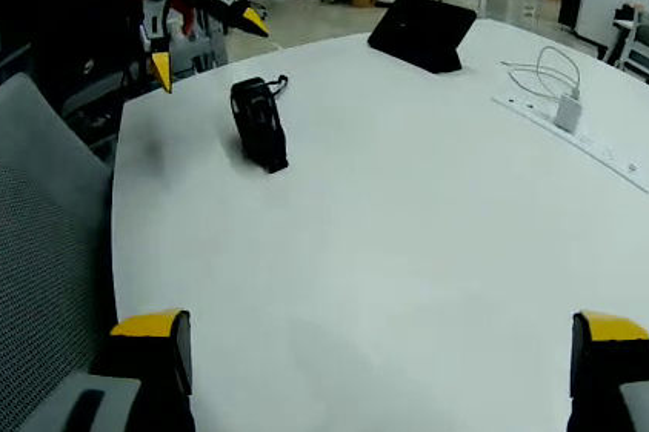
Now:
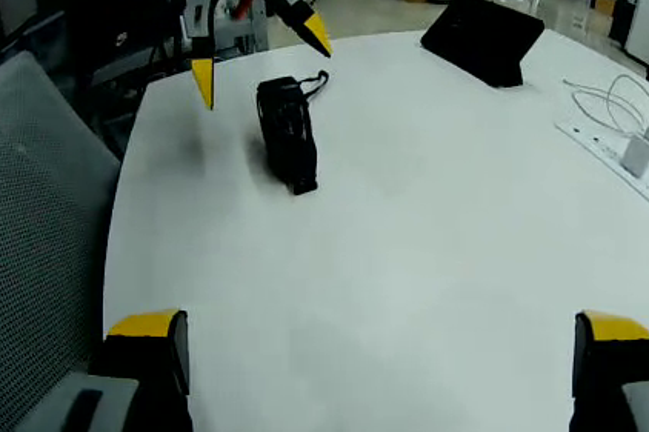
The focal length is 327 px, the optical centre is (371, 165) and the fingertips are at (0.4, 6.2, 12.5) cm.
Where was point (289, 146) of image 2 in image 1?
[261, 136]
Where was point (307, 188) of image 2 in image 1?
[280, 167]
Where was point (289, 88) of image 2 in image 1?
[258, 86]
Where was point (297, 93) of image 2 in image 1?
[265, 88]
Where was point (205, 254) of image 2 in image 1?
[197, 248]
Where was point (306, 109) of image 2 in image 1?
[274, 102]
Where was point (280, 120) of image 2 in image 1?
[253, 111]
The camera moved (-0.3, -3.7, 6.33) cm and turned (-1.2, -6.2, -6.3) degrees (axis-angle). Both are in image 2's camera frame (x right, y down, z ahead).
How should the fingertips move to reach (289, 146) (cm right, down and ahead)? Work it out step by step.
In image 1: (261, 136)
Lens distortion: too large to triangulate
Estimated depth ≈ 29.4 cm
Right of the camera = (x - centre x) * depth / focal length = (289 - 371) * 29.4 / 327 = -7.4 cm
Down from the camera = (y - centre y) * depth / focal length = (146 - 165) * 29.4 / 327 = -1.7 cm
Offset = (right, down, depth) - fingertips = (-7.4, -1.7, 29.4) - (0.4, 6.2, 12.5) = (-7.8, -7.9, 16.9) cm
Between the fingers? no
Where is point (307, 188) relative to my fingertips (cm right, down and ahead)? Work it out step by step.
In image 1: (280, 167)
Lens distortion: small
Without the rotation = (280, 167) rotated by (1.2, 6.2, 6.3) degrees = (318, 152)
Disparity in y = 152 - 188 = -36 px
Pixels from centre = 152 - 165 = -13 px
Depth = (focal length * move down - pixels from centre * move ahead) / disparity = (327 * (-3.7) - (-13) * 6.33) / (-36) = (-1209.9 - (-82.29)) / (-36) = -1127.61 / (-36) = 31.3 cm
Right of the camera ≈ -6.3 cm
Down from the camera ≈ 2.3 cm
Offset = (right, down, depth) - fingertips = (-6.3, 2.3, 31.3) - (0.4, 6.2, 12.5) = (-6.7, -3.9, 18.8) cm
Between the fingers? no
